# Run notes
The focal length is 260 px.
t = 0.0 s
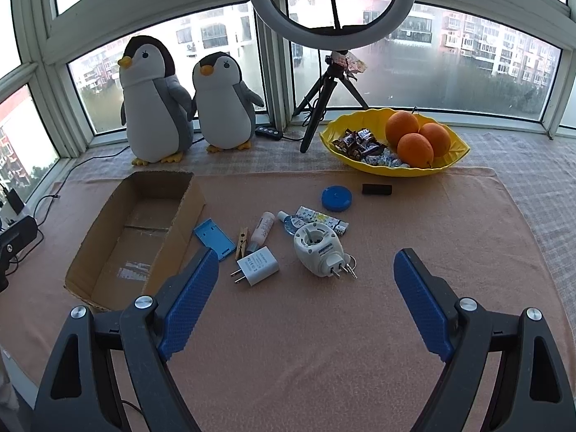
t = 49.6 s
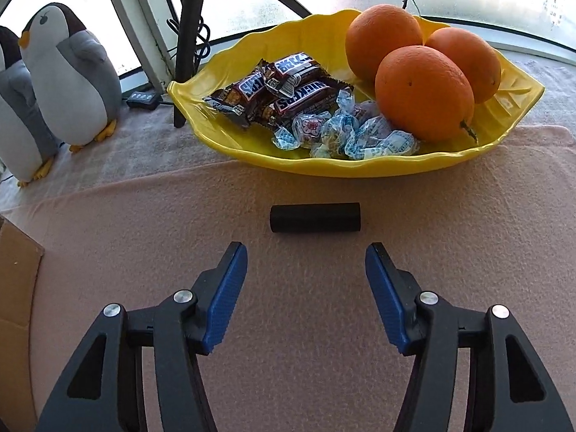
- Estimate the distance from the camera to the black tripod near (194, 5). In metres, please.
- 0.167 meters
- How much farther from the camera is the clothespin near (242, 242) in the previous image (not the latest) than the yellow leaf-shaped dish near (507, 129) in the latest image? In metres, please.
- 0.221 meters
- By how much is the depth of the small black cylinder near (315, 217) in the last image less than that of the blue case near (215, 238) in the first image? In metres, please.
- 0.230 meters
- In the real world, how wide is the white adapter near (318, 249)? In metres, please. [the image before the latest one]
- 0.054 meters
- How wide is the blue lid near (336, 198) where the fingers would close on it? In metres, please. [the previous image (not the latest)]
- 0.050 meters
